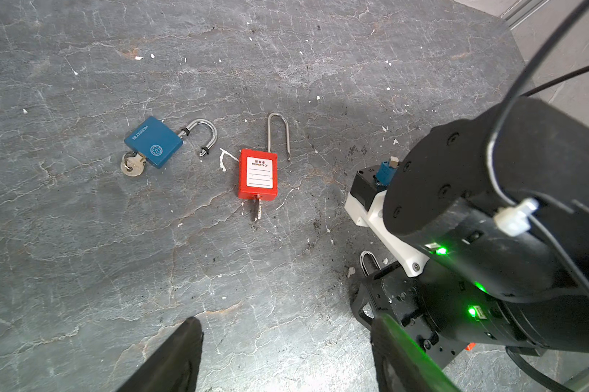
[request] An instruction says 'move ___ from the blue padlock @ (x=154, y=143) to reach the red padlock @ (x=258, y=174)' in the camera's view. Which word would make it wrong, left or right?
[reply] Left
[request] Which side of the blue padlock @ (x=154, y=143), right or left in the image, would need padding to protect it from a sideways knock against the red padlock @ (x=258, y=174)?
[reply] Right
